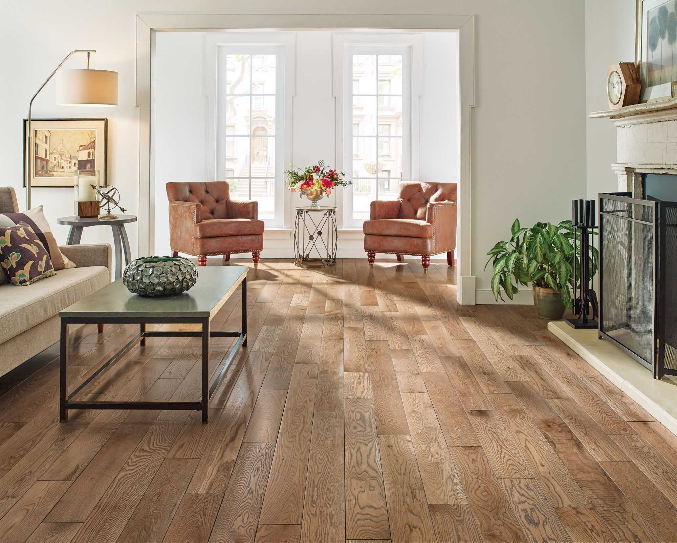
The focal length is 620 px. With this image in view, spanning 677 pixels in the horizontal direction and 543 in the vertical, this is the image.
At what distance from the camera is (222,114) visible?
755 cm

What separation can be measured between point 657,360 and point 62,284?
312 cm

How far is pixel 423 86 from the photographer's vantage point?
24.6 feet

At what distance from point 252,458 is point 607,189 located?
133 inches

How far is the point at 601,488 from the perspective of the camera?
80.1 inches

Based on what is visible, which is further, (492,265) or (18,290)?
(492,265)

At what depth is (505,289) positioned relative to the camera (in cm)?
439

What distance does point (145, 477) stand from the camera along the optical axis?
2119 mm

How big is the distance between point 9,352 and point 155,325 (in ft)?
4.29

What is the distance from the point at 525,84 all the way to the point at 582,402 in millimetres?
2893

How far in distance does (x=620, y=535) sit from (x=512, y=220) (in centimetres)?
341

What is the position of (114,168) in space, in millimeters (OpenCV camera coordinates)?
(-1822, -841, 5059)

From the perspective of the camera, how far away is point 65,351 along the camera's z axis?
2.58 m

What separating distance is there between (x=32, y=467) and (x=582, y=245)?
3.27m

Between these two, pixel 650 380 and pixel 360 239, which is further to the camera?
pixel 360 239

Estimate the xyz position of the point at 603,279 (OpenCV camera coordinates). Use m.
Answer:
(1.52, 0.05, 3.56)

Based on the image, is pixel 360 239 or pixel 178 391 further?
pixel 360 239

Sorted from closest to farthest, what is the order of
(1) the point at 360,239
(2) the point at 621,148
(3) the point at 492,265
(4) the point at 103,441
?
1. (4) the point at 103,441
2. (2) the point at 621,148
3. (3) the point at 492,265
4. (1) the point at 360,239

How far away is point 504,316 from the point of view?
455 centimetres

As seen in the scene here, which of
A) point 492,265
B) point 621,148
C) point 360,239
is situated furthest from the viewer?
point 360,239

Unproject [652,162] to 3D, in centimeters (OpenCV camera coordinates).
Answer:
(171, -59, 338)

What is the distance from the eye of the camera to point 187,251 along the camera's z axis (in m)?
6.54

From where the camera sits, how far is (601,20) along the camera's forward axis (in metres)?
4.40
